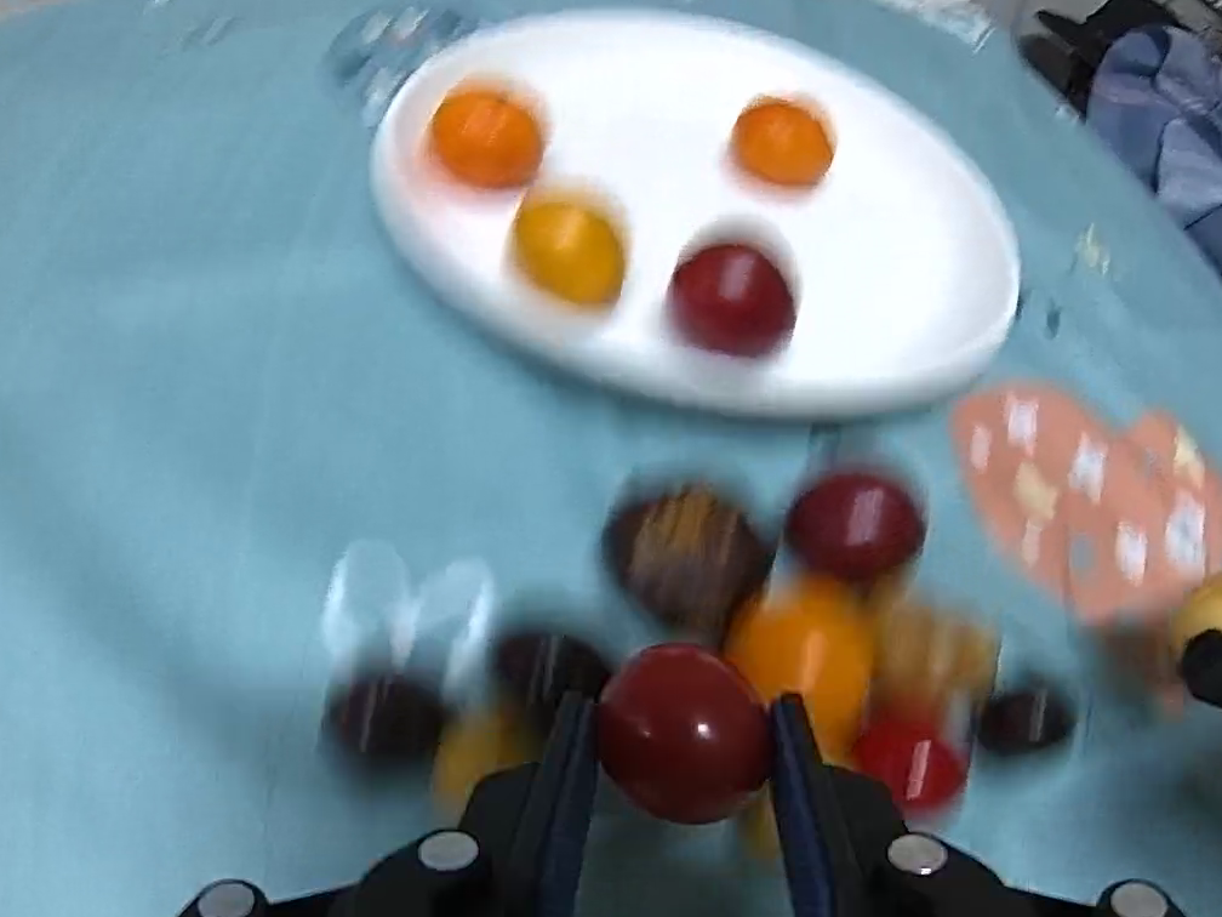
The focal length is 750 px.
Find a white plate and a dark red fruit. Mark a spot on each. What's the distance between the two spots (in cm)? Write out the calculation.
White plate: pixel (904, 265), depth ≈ 29.1 cm
Dark red fruit: pixel (729, 302), depth ≈ 21.0 cm
Difference in the image plane ≈ 9.2 cm
Depth difference = 29.1 - 21.0 = 8.1 cm
Distance = sqrt(difference in the image plane^2 + depth difference^2) = sqrt(9.2^2 + 8.1^2) = 12.3 cm
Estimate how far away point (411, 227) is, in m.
0.204
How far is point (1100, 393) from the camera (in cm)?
28.0
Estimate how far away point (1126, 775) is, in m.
0.199
